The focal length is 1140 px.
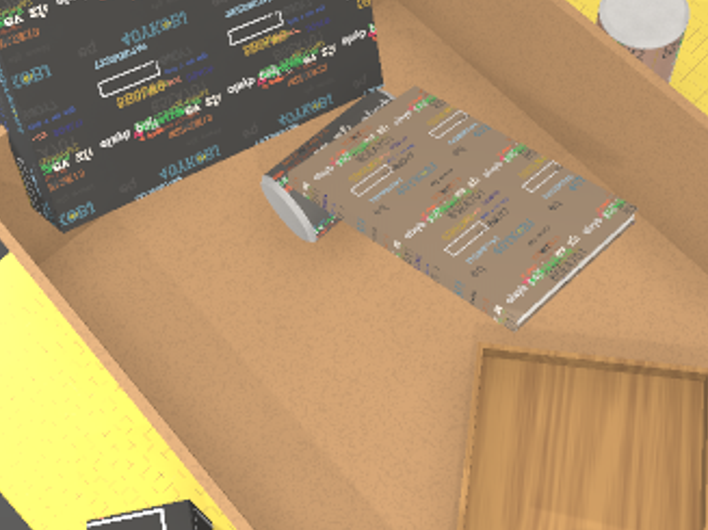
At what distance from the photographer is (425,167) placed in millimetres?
819

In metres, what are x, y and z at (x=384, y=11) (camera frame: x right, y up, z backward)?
(0.027, 0.223, -1.002)

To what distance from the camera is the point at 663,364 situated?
832mm

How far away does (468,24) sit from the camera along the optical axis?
924 mm

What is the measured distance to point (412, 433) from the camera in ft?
2.785

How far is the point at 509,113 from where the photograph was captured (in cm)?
95.1

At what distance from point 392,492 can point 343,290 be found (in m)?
0.164

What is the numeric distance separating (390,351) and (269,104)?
20.9 cm

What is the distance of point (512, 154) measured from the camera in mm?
829

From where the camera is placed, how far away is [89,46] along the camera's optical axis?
74.6 cm

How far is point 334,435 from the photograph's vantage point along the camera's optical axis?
0.853 meters

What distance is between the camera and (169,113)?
2.624ft

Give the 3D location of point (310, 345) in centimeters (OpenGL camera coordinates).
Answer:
(-3.3, -6.2, -88.3)

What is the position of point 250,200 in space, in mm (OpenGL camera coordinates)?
(-86, 54, -938)
